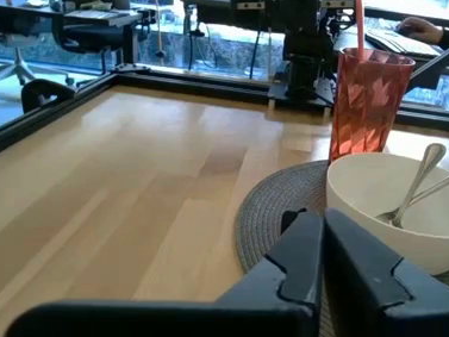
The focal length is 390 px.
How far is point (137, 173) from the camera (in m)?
0.460
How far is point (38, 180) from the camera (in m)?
0.420
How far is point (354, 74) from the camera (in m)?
0.462
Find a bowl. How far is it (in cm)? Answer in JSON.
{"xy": [413, 211], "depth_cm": 42.3}
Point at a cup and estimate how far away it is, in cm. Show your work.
Location: (369, 100)
Endpoints: (335, 103), (398, 109)
Apparent size = sqrt((398 - 335)**2 + (109 - 103)**2) = 63 px
Physical size ~ 7.8 cm
Distance from the camera = focal length * physical size / apparent size = 390 * 7.8 / 63 = 48.3 cm
